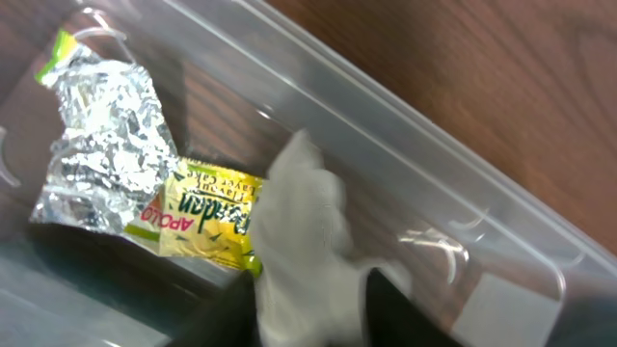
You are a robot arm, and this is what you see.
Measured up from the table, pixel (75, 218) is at 23 millimeters.
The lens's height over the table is 197 millimeters.
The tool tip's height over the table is 103 millimeters.
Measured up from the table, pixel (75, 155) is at 19 millimeters.
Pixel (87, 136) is 21 millimeters above the table.
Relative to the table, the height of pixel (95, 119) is 24 millimeters.
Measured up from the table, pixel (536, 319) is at 59 millimeters.
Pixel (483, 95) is 0 millimeters above the table.
